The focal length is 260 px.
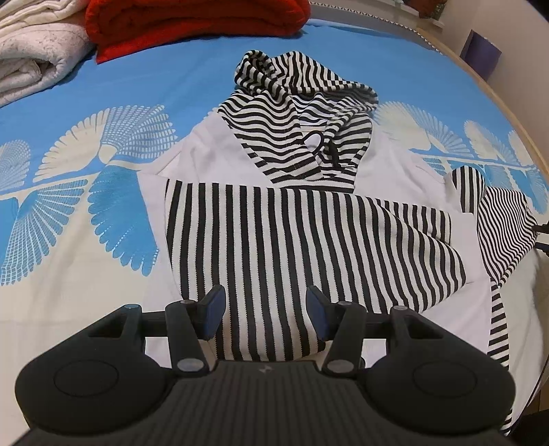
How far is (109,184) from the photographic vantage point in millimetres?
294

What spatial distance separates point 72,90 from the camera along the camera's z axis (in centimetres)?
38.9

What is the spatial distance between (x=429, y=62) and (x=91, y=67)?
111.3 cm

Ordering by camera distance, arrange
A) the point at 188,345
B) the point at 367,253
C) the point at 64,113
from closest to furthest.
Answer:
the point at 188,345 → the point at 367,253 → the point at 64,113

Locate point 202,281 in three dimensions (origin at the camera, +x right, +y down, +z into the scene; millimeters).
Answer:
(-69, 57, 256)

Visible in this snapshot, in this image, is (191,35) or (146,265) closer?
(146,265)

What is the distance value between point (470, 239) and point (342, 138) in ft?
0.90

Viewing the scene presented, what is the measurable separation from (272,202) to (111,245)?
0.671 ft

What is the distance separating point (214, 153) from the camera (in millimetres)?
336

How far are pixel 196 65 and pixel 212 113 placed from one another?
21.2 cm

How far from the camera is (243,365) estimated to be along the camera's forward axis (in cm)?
5.9

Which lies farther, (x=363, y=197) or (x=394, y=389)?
(x=363, y=197)

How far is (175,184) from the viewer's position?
0.30m

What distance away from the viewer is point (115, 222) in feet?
0.89

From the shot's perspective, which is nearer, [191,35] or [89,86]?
[89,86]

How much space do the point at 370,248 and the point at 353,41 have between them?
71.0 centimetres

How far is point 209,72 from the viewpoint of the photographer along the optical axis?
431 mm

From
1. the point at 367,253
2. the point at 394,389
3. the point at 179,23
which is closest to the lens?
the point at 394,389

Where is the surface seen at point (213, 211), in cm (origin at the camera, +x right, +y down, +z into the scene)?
(-6.4, -1.9, 29.2)

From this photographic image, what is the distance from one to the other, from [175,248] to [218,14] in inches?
22.94

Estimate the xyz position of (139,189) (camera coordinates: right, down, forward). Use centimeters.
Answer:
(-16.7, -4.8, 29.6)

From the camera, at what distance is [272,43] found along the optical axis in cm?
52.9

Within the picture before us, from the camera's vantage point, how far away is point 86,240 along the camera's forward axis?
0.26 meters
